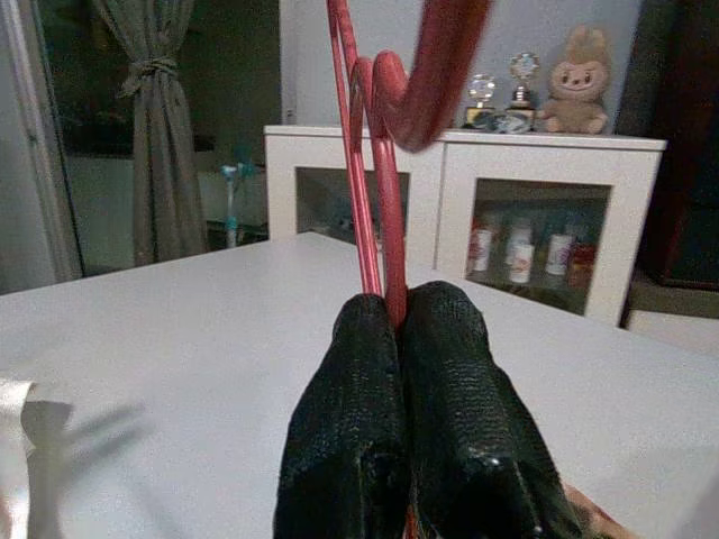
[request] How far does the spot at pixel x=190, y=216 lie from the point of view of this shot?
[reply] 56.2in
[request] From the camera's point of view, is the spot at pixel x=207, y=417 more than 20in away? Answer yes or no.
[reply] No
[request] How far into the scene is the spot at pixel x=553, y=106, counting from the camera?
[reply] 44.4in
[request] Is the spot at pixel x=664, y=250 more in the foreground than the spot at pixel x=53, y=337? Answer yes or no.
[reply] No
